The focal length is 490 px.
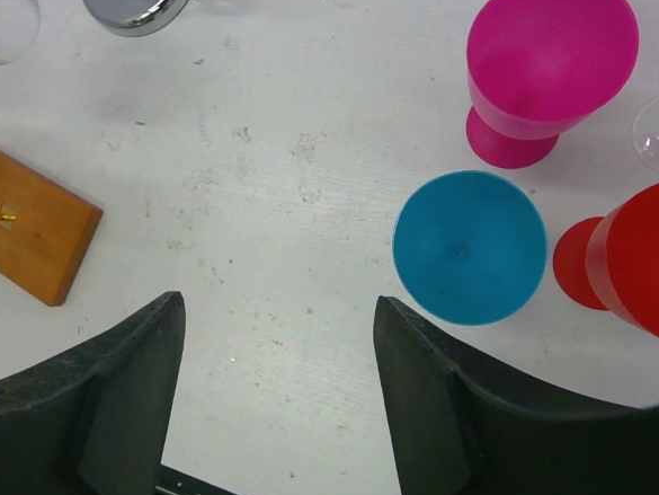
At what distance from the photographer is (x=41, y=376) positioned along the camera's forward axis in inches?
3.09

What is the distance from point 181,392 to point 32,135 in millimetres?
350

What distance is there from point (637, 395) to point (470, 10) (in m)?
0.348

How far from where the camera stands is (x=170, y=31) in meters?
0.509

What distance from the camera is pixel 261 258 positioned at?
0.477 metres

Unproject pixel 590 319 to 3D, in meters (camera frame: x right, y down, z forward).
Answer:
(0.210, 0.058, 0.412)

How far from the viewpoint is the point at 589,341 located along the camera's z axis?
41.2cm

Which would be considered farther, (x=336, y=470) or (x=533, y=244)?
(x=336, y=470)

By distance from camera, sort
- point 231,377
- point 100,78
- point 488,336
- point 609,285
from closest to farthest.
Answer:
point 609,285
point 488,336
point 231,377
point 100,78

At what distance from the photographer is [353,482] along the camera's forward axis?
451mm

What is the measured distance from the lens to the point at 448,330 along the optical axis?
1.433 ft

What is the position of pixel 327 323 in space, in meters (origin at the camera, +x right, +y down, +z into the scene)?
(-0.003, 0.070, 0.460)

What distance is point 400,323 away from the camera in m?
0.116

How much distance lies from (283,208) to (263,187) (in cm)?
3.0

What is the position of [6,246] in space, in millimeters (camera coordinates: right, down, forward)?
(-371, -1, 528)

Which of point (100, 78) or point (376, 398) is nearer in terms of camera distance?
point (376, 398)

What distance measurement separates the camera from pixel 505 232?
283mm

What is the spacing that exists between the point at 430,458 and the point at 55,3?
655 mm

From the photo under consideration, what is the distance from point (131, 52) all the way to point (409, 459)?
1.775ft

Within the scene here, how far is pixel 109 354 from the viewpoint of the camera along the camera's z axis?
0.090 metres

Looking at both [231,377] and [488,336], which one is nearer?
[488,336]

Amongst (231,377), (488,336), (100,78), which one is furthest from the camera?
(100,78)

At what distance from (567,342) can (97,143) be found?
0.505 metres
